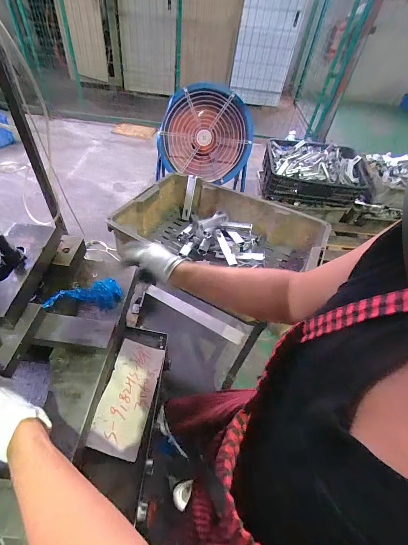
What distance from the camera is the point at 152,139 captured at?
98.94 inches

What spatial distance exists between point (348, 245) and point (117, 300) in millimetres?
1716

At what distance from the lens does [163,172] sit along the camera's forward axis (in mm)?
1357

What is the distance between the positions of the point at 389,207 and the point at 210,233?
1.419 meters

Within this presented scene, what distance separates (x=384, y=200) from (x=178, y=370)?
1575 mm

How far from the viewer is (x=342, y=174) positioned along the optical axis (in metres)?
1.622

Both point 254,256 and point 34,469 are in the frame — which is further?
point 254,256

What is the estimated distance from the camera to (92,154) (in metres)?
2.362

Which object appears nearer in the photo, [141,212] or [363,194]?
[141,212]

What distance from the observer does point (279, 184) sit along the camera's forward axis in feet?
5.345

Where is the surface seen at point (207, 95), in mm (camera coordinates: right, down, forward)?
(14, -810, 1182)

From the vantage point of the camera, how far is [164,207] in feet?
3.151

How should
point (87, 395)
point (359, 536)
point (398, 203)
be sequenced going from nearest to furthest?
point (359, 536) → point (87, 395) → point (398, 203)

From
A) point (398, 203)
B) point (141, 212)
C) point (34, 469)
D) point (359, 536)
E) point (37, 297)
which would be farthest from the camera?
point (398, 203)

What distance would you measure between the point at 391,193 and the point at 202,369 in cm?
151.0

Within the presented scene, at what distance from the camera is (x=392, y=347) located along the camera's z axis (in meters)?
0.176

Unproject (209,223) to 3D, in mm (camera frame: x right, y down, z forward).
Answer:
(14, -162, 866)

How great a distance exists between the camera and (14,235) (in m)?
0.466

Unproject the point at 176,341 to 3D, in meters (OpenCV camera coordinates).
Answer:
(-0.144, 0.338, 1.346)

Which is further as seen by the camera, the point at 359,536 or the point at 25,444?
the point at 25,444

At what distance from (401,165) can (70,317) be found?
2.051 m

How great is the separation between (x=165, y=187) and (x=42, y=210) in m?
1.288

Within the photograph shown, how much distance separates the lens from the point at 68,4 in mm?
1888
